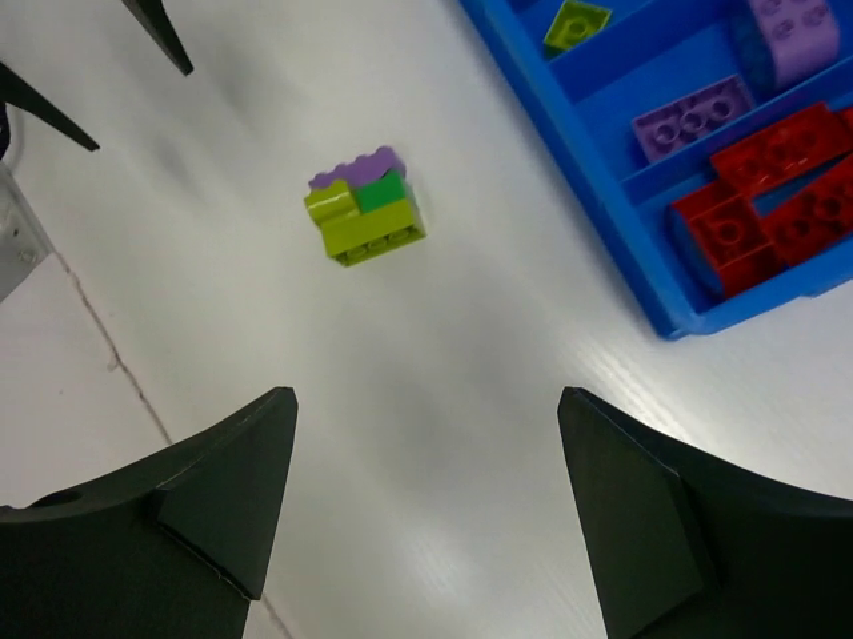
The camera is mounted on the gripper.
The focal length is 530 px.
(1) Horizontal alignment with the purple lego located at (x=685, y=120) requires moving which way, left or right?
Solution: right
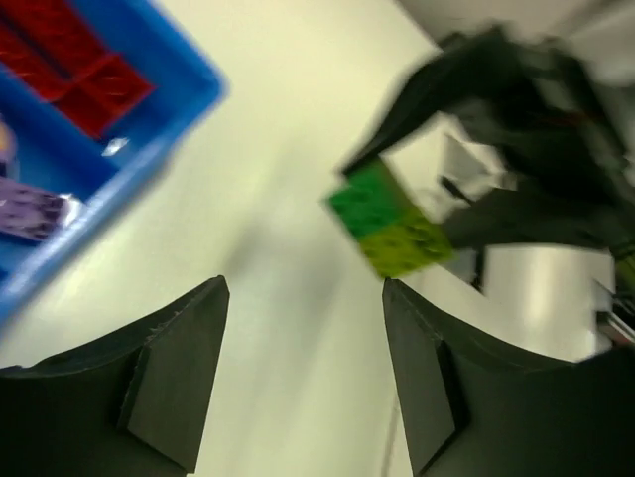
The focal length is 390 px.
(2) Horizontal alignment with the purple lego located at (x=32, y=211) requires moving which way, left or right?
Solution: left
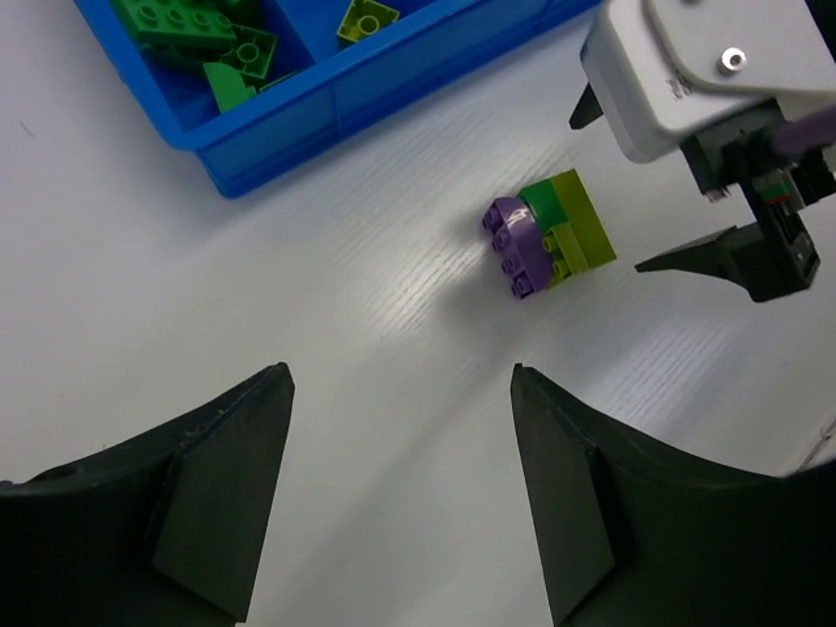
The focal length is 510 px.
(3) Horizontal alignment with the green lego located at (x=180, y=22) requires moving which way, left or right?
Solution: left
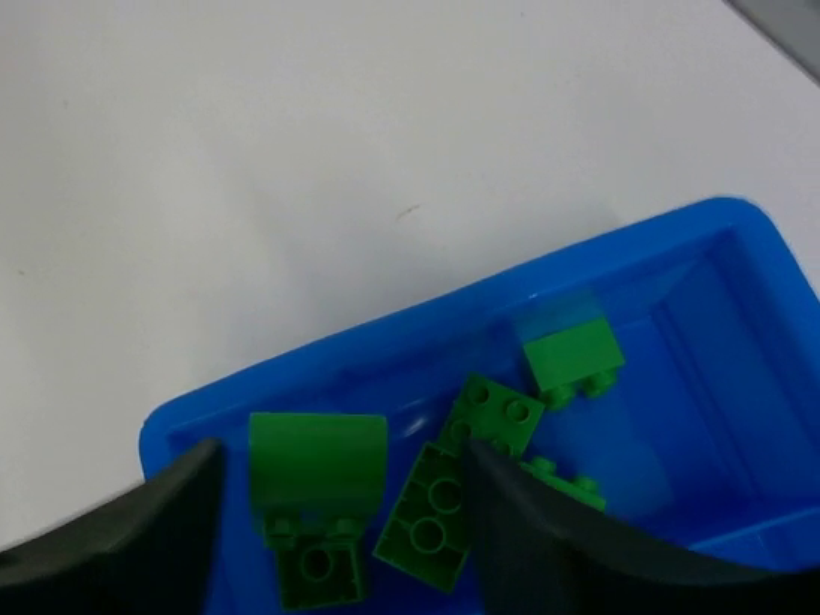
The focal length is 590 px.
(4) Horizontal alignment with the blue tray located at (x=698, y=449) requires moving which way, left or right?
Solution: right
